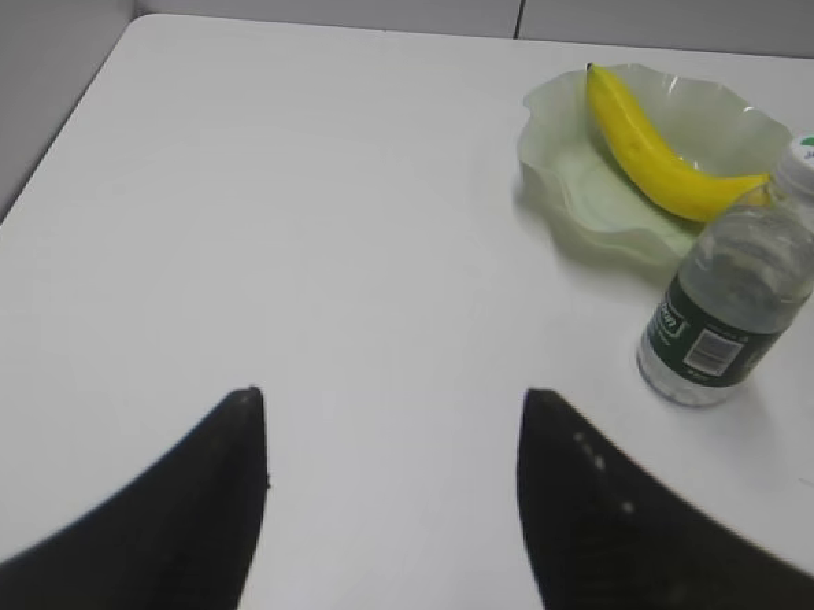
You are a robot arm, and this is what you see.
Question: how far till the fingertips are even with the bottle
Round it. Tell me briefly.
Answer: 8 inches or so.

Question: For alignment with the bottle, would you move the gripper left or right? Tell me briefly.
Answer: Right, no doubt.

